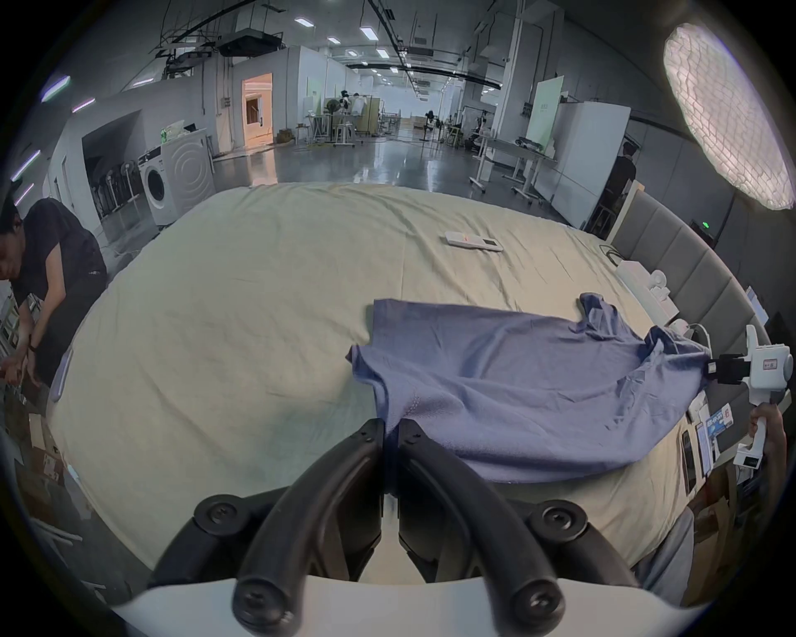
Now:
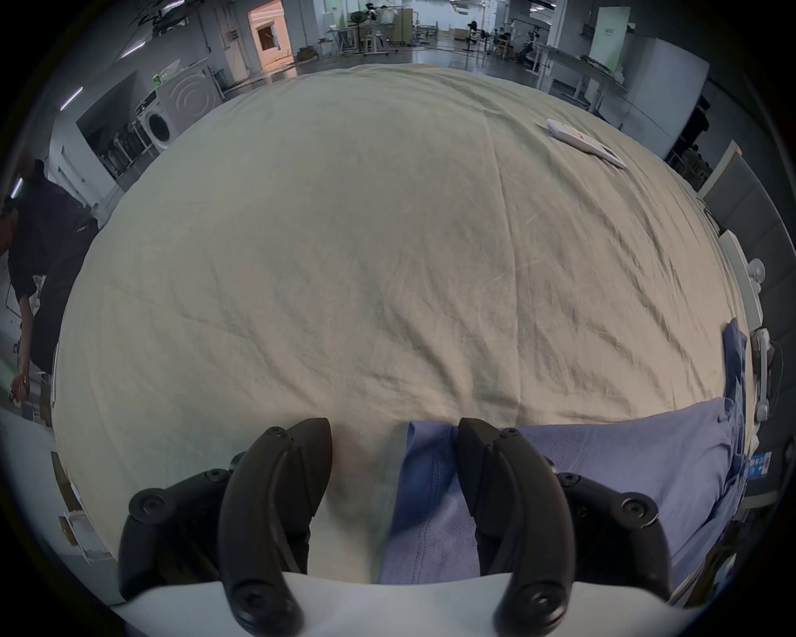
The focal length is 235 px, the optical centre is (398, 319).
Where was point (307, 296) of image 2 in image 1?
[321, 328]
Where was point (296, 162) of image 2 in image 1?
[305, 269]
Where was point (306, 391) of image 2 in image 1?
[322, 357]
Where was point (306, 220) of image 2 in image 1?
[316, 299]
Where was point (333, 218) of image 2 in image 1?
[328, 300]
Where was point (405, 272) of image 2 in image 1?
[358, 320]
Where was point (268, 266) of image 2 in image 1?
[302, 317]
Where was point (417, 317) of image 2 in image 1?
[362, 334]
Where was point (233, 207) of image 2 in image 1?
[274, 288]
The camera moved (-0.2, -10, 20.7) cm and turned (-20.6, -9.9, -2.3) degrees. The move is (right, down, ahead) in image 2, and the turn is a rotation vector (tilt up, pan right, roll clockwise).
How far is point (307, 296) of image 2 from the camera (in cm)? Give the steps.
Match in image 1: (321, 328)
Lens distortion: small
With the camera's turn undone = (321, 328) rotated by (20.6, 9.9, 2.3) degrees = (363, 240)
Shift in x = 363 - 307 = 56 px
Pixels from centre = 363 - 398 = -35 px
Depth = (focal length * move right - pixels from centre * move ahead) / shift = (235 * (-0.2) - (-35) * 20.7) / 56 = (-47 - (-724.5)) / 56 = 677.5 / 56 = 12.1 cm
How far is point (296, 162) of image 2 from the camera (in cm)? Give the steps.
Match in image 1: (305, 269)
Lens distortion: too large to triangulate
Estimated depth ≈ 18.0 cm
